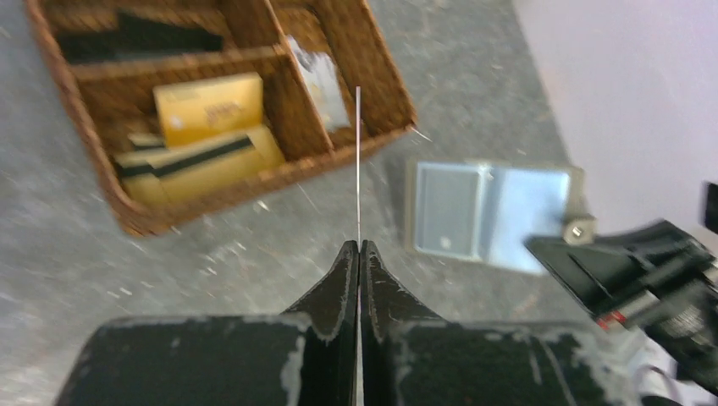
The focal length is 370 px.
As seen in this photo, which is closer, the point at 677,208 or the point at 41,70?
the point at 41,70

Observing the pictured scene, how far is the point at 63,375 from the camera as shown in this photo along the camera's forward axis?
23.5 centimetres

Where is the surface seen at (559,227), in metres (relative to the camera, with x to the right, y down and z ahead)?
(0.171, 0.020, 0.322)

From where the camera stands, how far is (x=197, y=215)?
0.287m

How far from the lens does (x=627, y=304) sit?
29.8 cm

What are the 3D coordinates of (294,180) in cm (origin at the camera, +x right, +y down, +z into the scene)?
(-6.4, -2.1, 33.0)

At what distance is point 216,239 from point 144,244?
5.2 cm

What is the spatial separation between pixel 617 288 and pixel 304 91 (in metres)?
0.312

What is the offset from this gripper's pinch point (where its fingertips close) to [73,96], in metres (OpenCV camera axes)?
(-0.165, -0.080, 0.057)

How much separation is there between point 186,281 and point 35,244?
0.319ft

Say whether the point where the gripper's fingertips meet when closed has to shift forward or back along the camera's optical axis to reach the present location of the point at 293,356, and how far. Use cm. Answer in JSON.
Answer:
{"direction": "back", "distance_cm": 11.3}

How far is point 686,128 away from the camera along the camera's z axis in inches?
21.98

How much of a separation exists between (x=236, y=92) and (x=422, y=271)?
268mm

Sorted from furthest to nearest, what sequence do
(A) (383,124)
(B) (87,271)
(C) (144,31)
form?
(A) (383,124)
(C) (144,31)
(B) (87,271)

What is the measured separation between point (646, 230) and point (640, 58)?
42.0cm

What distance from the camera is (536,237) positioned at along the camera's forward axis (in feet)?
1.084

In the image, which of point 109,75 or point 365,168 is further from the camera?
point 365,168

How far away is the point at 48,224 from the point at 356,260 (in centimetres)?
25.0

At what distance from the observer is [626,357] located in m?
0.607

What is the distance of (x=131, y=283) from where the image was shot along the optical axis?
0.266 metres

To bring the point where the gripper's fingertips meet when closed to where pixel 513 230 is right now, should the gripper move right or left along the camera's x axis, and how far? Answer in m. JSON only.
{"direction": "right", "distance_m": 0.139}

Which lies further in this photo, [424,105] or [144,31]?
[424,105]

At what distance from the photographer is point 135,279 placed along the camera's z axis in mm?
268

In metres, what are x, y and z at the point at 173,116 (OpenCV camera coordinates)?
(-0.147, -0.067, 0.279)

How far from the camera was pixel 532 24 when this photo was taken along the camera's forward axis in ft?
2.320

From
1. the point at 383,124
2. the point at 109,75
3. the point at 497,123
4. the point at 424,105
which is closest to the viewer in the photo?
the point at 109,75

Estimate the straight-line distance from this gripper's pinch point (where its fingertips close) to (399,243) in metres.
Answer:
0.264
